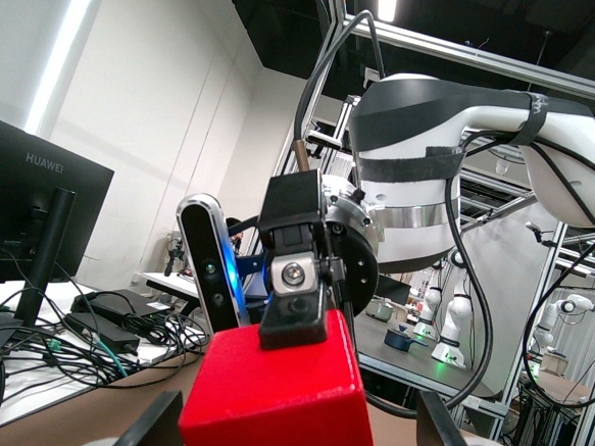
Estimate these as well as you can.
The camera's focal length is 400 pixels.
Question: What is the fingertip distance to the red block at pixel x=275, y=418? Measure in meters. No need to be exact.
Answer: 0.06 m

